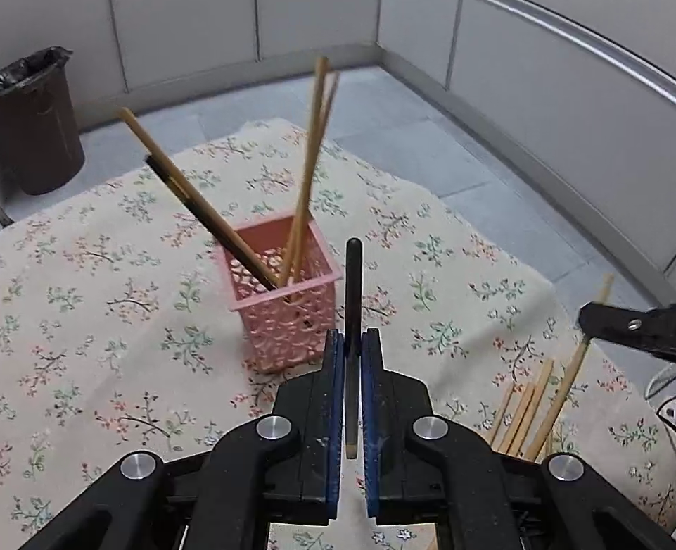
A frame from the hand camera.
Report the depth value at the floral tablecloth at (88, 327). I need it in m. The floral tablecloth at (88, 327) is at a depth of 0.360 m.
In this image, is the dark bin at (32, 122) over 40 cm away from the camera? Yes
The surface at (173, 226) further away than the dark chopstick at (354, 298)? Yes
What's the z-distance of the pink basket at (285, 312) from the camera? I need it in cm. Along the camera's viewing axis, the pink basket at (285, 312) is 29.7 cm out.
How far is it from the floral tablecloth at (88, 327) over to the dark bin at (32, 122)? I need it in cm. A straight line from the floral tablecloth at (88, 327) to the dark bin at (32, 122) would be 71.6 cm long.
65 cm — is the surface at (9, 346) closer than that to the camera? Yes
